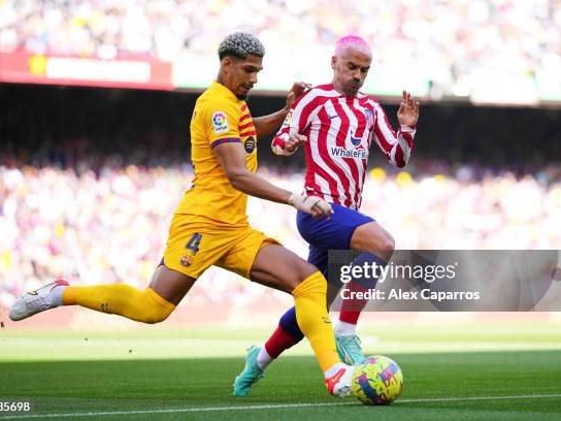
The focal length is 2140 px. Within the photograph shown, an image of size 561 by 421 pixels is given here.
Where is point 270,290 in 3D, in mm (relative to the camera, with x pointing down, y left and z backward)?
(1525, 187, -40750)

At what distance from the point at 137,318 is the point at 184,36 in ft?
91.8

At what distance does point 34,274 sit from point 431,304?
25.2 ft

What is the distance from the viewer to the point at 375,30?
142 ft

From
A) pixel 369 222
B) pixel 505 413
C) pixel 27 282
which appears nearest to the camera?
pixel 505 413

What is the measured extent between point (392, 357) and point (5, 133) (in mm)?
17500

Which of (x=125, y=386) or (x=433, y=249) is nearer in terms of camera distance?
(x=125, y=386)

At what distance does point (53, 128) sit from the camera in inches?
1618

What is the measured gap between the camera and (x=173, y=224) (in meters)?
12.1

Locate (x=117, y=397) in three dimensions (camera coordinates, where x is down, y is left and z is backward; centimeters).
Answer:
(117, 102, -1333)

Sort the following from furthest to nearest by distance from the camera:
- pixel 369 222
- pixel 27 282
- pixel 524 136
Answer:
pixel 524 136 > pixel 27 282 > pixel 369 222

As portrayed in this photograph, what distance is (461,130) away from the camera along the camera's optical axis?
47.2 metres

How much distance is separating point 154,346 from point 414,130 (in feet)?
48.5

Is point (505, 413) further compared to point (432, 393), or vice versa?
point (432, 393)

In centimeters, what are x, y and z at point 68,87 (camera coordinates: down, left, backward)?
(-232, 398, -4014)

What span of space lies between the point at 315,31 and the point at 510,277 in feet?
21.0

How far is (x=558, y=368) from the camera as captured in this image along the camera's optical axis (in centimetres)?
1900

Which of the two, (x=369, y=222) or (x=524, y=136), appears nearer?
(x=369, y=222)

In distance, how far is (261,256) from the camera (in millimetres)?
11929

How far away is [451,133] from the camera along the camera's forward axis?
47017 mm

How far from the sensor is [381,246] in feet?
42.2

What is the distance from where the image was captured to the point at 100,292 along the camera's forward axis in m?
12.3

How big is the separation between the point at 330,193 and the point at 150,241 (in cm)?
2625
